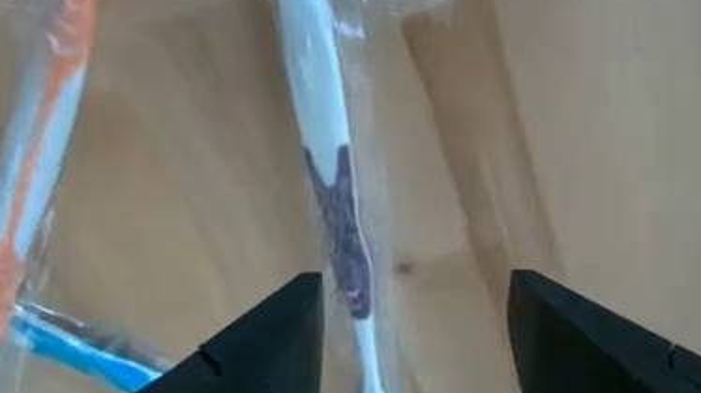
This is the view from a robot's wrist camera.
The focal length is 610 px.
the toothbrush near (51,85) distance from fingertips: 4.3 inches.
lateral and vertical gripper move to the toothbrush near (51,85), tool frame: 3.5 inches left, 1.1 inches up.
